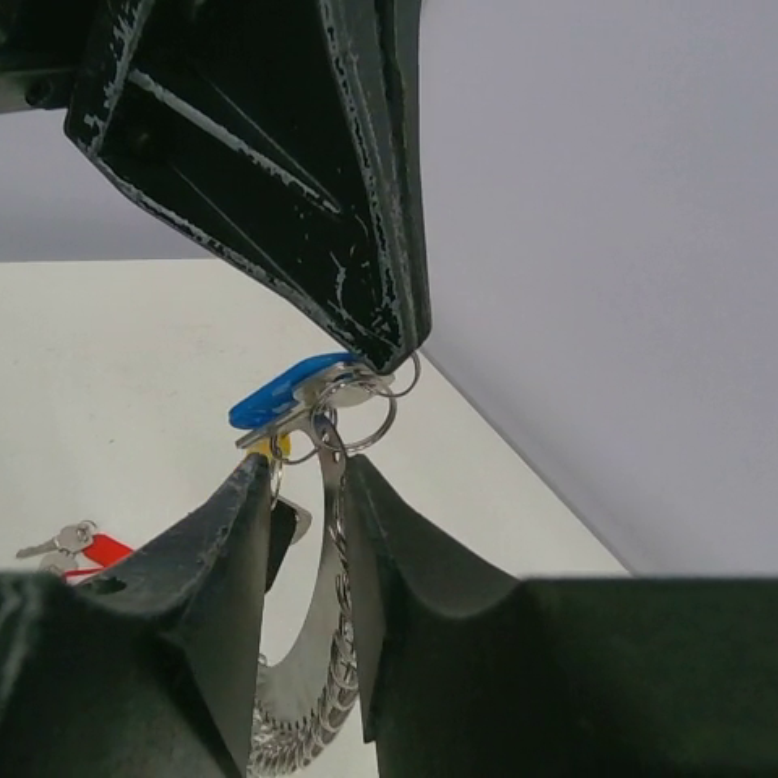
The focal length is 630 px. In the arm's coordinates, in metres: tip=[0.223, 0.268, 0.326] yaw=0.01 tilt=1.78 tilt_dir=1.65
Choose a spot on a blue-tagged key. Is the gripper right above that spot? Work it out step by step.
Blue-tagged key: at (287, 394)
Going straight down, the gripper lands: below the picture
Error right in the picture ≈ -0.008 m
Error up in the picture ≈ 0.015 m
Picture right, in the arm's axes = (cos(yaw), sin(yaw)) = (cos(0.01), sin(0.01)) = (1.000, 0.010)
Picture up, in the arm's axes = (-sin(yaw), cos(yaw)) = (-0.010, 1.000)
Move = error right × picture right + error up × picture up = -0.008 × (1.000, 0.010) + 0.015 × (-0.010, 1.000) = (-0.008, 0.015) m
Target = tip + move = (0.223, 0.268) + (-0.008, 0.015) = (0.215, 0.283) m
Distance to move = √((-0.008)² + 0.015²) = 0.017 m
Lined up (within 0.02 m)? 0.017 < 0.02, so yes
